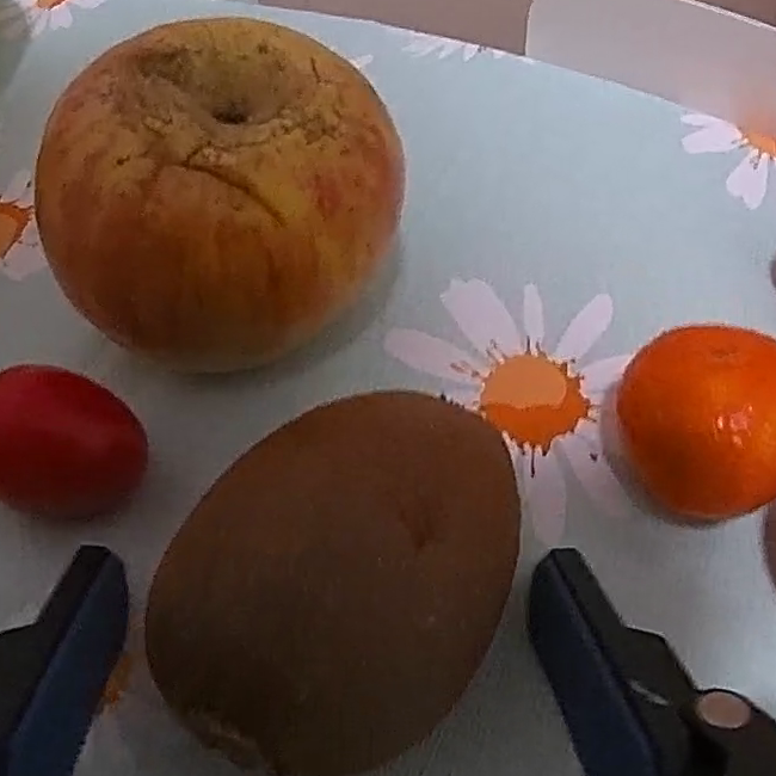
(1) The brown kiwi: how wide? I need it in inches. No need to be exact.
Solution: 2 inches
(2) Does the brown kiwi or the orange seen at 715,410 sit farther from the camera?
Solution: the orange
